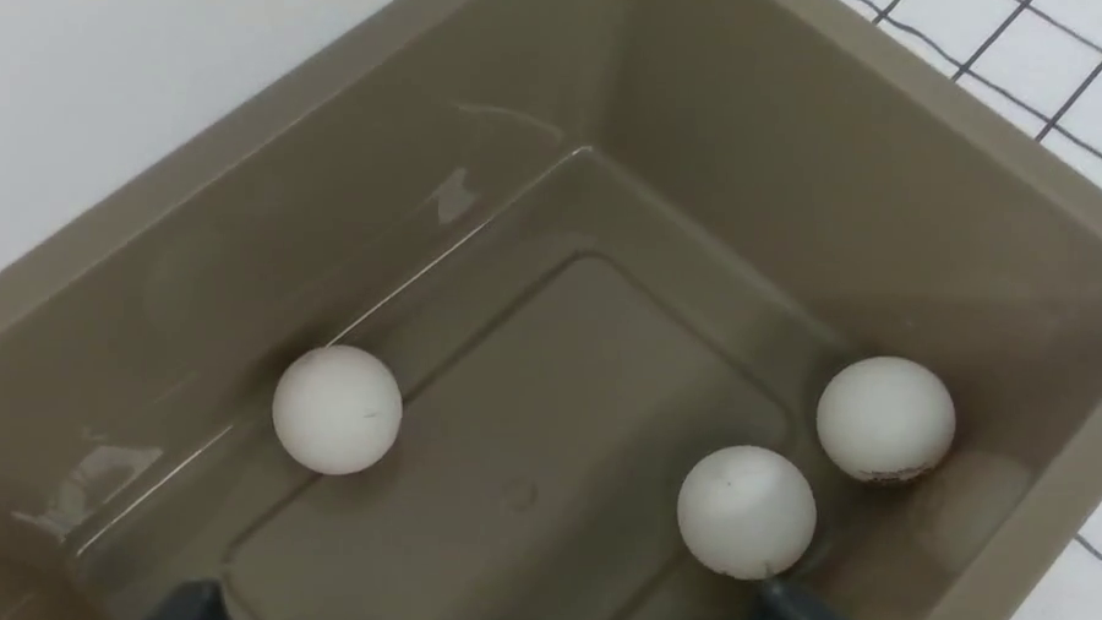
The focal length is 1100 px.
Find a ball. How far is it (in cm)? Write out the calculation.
Pixel: (338, 391)
Opposite edges: (272, 410), (402, 410)
Apparent size = 402 − 272 = 130 px
Physical size ≈ 3.9 cm
Depth = focal length × physical size / apparent size = 1100 × 3.9 / 130 = 33.0 cm
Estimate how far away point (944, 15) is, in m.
0.450
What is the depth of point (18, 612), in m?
0.281
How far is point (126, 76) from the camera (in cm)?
26.2
